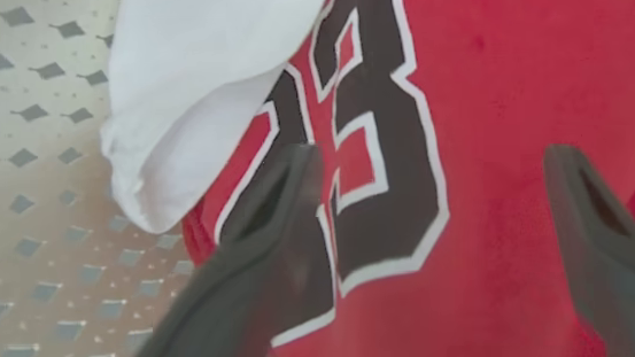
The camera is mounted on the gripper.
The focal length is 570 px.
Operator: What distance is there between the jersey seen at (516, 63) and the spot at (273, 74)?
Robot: 7.2 cm
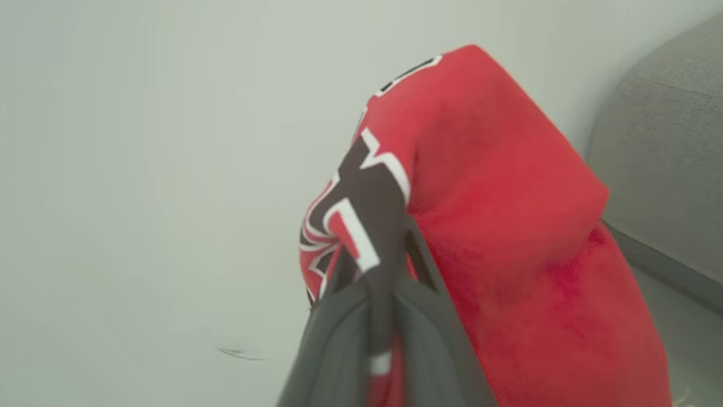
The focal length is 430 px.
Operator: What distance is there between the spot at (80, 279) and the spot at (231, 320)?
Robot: 15.9 cm
